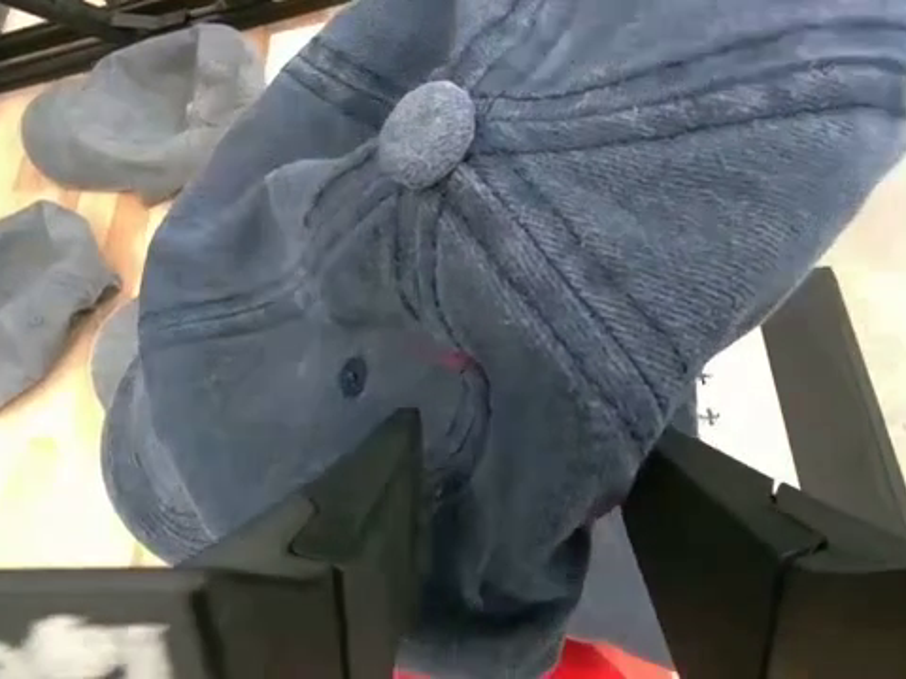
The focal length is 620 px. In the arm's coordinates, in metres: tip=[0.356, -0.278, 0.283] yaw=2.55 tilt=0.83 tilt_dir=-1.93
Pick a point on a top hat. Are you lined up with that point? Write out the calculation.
Top hat: at (514, 246)
Going straight down, the gripper lands at: (530, 443)
Error right in the image ≈ 0.004 m
Error up in the image ≈ 0.019 m
Image right, in the arm's axes = (cos(yaw), sin(yaw)) = (cos(2.55), sin(2.55)) = (-0.830, 0.558)
Image up, in the arm's axes = (-sin(yaw), cos(yaw)) = (-0.558, -0.830)
Move = error right × image right + error up × image up = 0.004 × (-0.830, 0.558) + 0.019 × (-0.558, -0.830) = (-0.014, -0.014) m
New position = tip + move = (0.356, -0.278) + (-0.014, -0.014) = (0.342, -0.292) m
Length of the move = √((-0.014)² + (-0.014)²) = 0.01980 m
Lined up (within 0.02 m)? 0.01980 < 0.02, so yes
